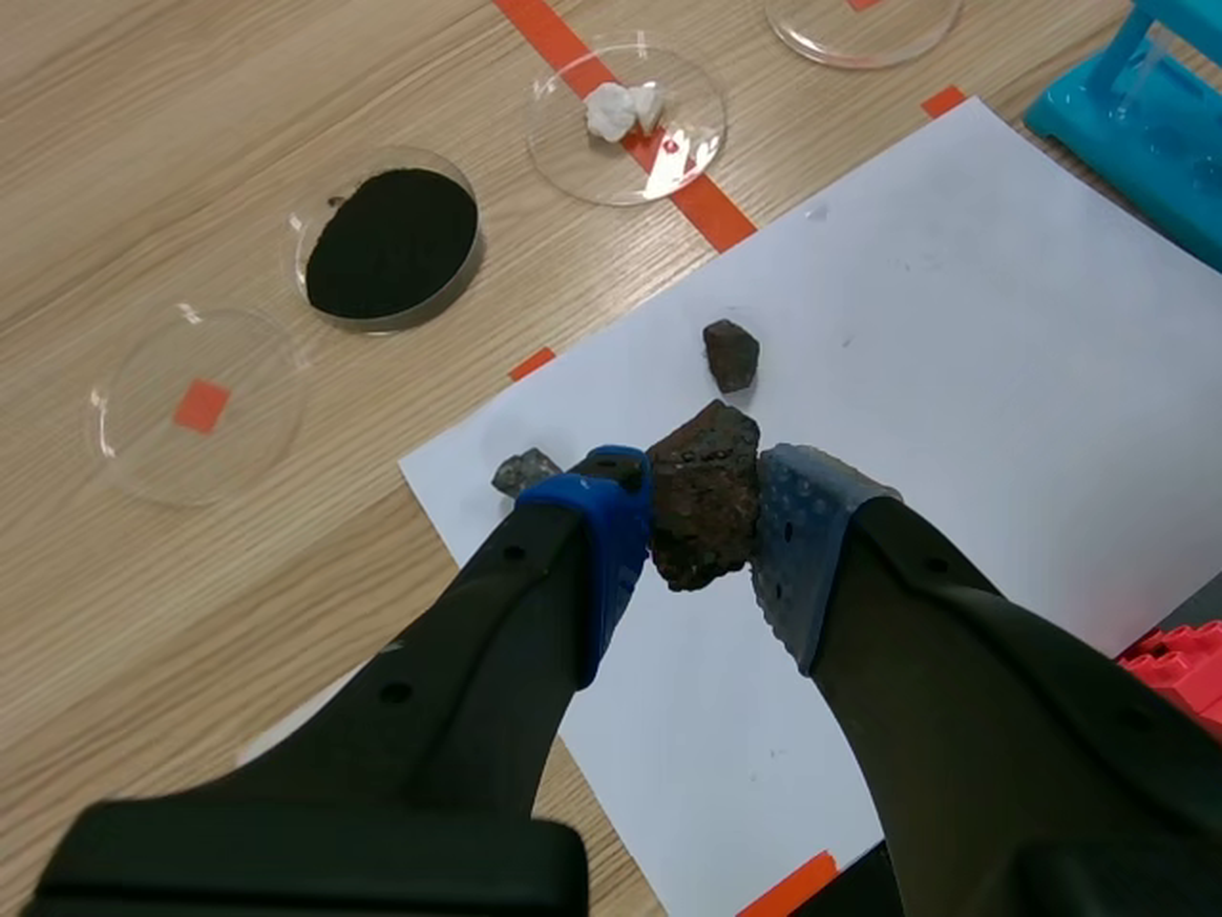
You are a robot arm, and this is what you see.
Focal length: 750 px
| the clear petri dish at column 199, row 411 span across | 9.0 cm. |
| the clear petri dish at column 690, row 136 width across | 9.0 cm. |
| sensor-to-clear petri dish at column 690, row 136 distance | 33.4 cm. |
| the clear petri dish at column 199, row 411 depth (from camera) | 31.3 cm. |
